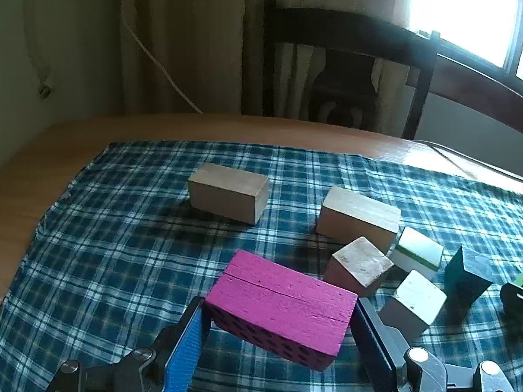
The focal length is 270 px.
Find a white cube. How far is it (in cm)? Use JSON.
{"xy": [413, 307], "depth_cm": 13.2}
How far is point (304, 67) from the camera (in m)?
0.52
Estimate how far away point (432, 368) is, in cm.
6.1
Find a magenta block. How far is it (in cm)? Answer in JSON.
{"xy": [284, 311], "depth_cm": 10.3}
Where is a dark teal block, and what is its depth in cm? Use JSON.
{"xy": [469, 274], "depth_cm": 15.4}
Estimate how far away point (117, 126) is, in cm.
35.1
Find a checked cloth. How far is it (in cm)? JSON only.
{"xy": [114, 264], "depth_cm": 17.0}
